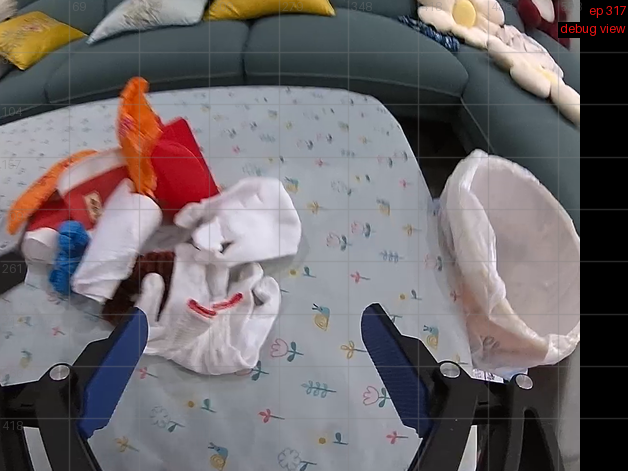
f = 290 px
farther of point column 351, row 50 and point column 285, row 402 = point column 351, row 50
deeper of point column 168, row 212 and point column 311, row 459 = point column 168, row 212
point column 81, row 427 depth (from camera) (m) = 0.05
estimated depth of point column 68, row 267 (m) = 0.20
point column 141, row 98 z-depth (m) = 0.19
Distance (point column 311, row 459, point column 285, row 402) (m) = 0.05
